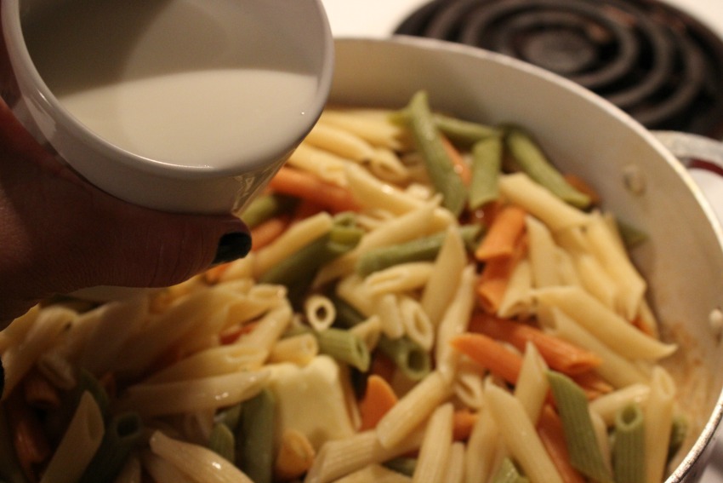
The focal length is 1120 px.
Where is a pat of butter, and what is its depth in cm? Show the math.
Position in the image: (310, 400)
Opposite edges: (287, 363), (336, 439)
Apparent size = sqrt((336 - 287)**2 + (439 - 363)**2) = 90 px
Real size ~ 3.1 cm
Distance = focal length * real size / apparent size = 1120 * 3.1 / 90 = 38.6 cm
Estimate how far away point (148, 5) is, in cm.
32.1
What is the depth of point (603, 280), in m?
0.42
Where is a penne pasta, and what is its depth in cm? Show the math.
Position in the image: (602, 323)
Opposite edges: (539, 289), (665, 355)
Apparent size = sqrt((665 - 539)**2 + (355 - 289)**2) = 142 px
Real size ~ 5.1 cm
Distance = focal length * real size / apparent size = 1120 * 5.1 / 142 = 40.2 cm
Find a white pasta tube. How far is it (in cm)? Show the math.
Position in the image: (192, 393)
Opposite edges: (117, 405), (267, 379)
Apparent size = sqrt((267 - 117)**2 + (405 - 379)**2) = 152 px
Real size ~ 5.0 cm
Distance = focal length * real size / apparent size = 1120 * 5.0 / 152 = 36.8 cm
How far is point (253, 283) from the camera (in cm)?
41.5
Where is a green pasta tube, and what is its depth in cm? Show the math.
Position in the image: (410, 250)
Opposite edges: (355, 267), (481, 230)
Apparent size = sqrt((481 - 355)**2 + (267 - 230)**2) = 131 px
Real size ~ 4.8 cm
Distance = focal length * real size / apparent size = 1120 * 4.8 / 131 = 41.0 cm
